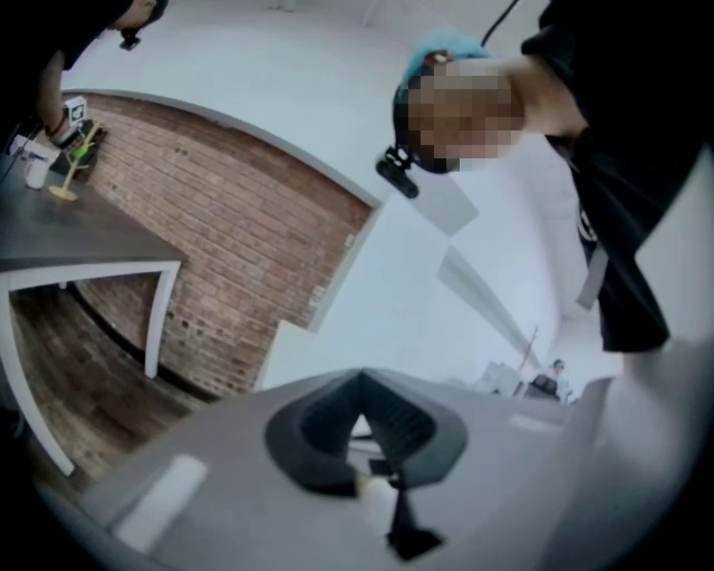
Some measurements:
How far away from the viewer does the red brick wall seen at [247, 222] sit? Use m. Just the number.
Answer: 0.644
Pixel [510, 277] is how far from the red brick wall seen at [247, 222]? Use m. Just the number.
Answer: 1.874
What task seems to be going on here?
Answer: Someone seems to be using a gripper at a grey surface, though the exact task isn't clear.
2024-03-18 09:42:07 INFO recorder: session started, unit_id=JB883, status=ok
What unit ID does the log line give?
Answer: JB883
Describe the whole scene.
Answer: A wide fisheye view shows a room with white walls and a stretch of brick wall, with dark gripper jaws in the foreground over a grey surface. A person in a dark top and a blue cap, with a small device worn on the head, leans in from the upper right. Another person at the left reaches over a dark-topped table with white legs that has a few items on it.
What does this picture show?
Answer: It shows a fisheye view past dark gripper jaws of two people with head-mounted devices in a room with tables and a brick wall.
